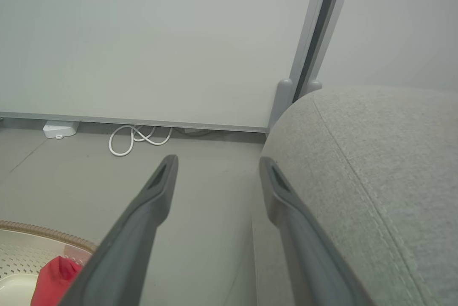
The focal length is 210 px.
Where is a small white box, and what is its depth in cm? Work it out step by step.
Pixel: (58, 130)
Endpoints: (43, 129), (75, 130)
Size in pixels = sqrt((75 - 43)^2 + (130 - 129)^2) = 32 px
Actual size ≈ 10.0 cm
Distance from the camera = focal length * actual size / size in pixels = 210 * 10.0 / 32 = 65.6 cm
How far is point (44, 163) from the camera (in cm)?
59.1
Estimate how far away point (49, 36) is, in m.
0.494
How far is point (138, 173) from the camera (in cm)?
58.9
